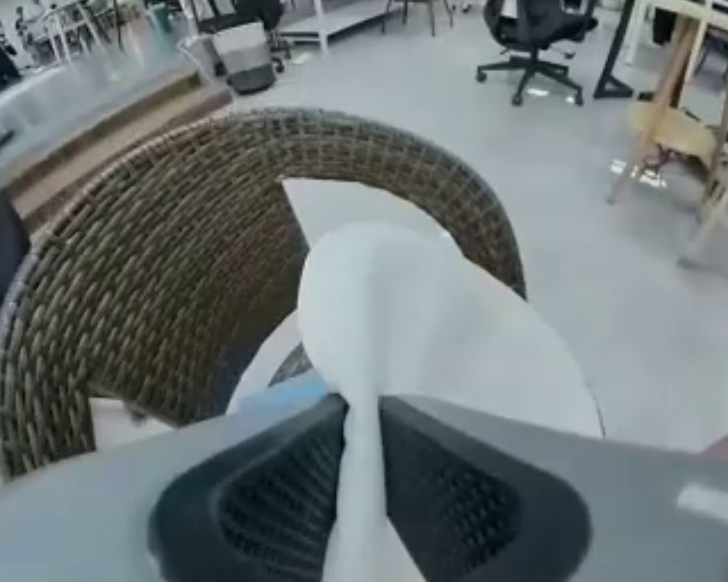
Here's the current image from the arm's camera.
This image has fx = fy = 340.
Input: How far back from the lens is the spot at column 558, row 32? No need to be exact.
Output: Looks like 1.26 m.
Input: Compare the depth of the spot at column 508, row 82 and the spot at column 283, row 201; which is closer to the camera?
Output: That's the spot at column 283, row 201.
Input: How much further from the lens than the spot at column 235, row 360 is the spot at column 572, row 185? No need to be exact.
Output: It's 0.75 m farther away.
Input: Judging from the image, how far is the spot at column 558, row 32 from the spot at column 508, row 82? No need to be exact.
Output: Approximately 0.50 m.
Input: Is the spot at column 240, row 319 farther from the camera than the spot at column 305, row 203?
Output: no
